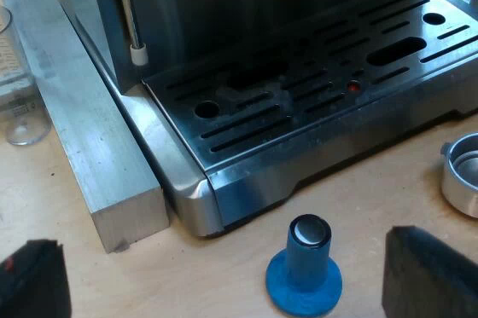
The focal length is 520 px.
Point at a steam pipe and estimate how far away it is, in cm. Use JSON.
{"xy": [127, 8], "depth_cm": 36.9}
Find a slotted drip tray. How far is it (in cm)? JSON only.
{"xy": [316, 102], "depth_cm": 39.4}
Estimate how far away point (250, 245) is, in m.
0.378
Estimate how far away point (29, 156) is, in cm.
45.2
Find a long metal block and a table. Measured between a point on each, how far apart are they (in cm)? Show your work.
Long metal block: pixel (76, 112), depth ≈ 41.1 cm
Table: pixel (0, 196), depth ≈ 42.5 cm
Difference across the image ≈ 9.4 cm
Depth difference = 42.5 − 41.1 = 1.4 cm
Straight-line distance = √(difference across the image² + depth difference²) = √(9.4² + 1.4²) = 9.5 cm
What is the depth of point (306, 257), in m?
0.304
